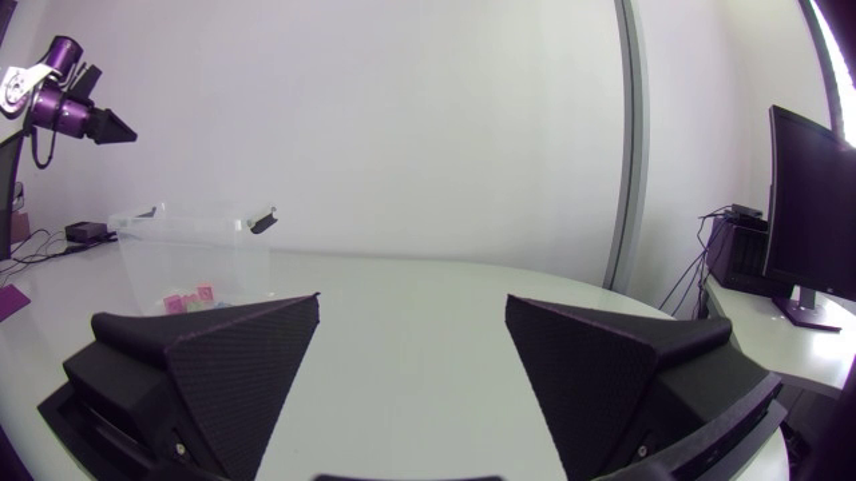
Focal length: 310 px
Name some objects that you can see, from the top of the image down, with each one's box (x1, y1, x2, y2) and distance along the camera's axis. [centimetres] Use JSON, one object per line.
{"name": "clear plastic bin", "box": [108, 203, 273, 315], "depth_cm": 33.7}
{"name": "pink small package", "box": [163, 295, 186, 314], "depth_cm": 37.5}

